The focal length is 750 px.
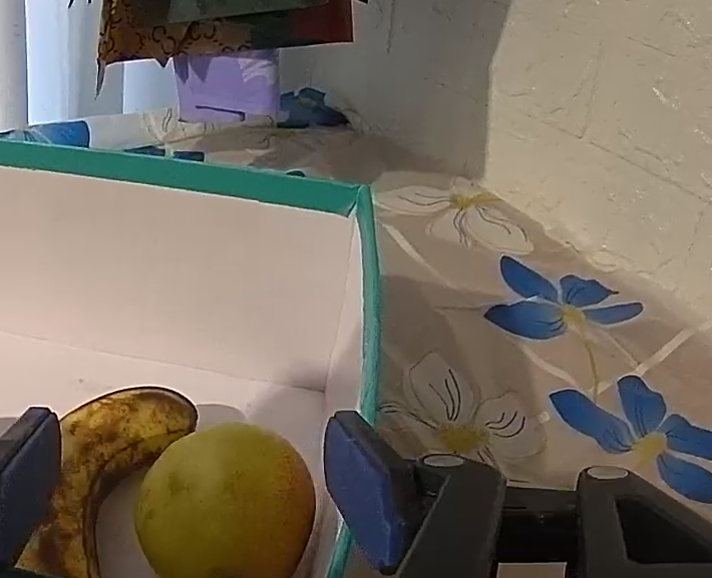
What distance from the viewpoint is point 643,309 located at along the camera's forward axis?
0.455 meters

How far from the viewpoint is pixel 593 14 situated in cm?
45.6

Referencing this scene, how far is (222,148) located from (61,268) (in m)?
0.276

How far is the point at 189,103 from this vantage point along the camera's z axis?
0.481 metres

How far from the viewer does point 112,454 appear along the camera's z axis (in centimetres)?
26.6

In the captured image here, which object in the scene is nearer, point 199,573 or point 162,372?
point 199,573

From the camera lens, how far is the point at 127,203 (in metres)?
0.309

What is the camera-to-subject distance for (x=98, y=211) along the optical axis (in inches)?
12.29

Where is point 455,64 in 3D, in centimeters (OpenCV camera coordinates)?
(8.1, -17.0, 55.7)

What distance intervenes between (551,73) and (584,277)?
5.54 inches

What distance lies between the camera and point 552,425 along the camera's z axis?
35.9cm

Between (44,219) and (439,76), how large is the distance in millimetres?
357

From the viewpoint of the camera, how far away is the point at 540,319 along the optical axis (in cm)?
43.8

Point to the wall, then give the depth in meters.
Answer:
(683, 23), 0.410 meters

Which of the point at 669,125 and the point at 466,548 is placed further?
the point at 669,125

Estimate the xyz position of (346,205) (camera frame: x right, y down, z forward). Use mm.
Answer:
(-4, -34, 305)

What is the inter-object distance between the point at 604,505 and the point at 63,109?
0.619 meters

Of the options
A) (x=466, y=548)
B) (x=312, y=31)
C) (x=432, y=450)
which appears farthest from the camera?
(x=312, y=31)
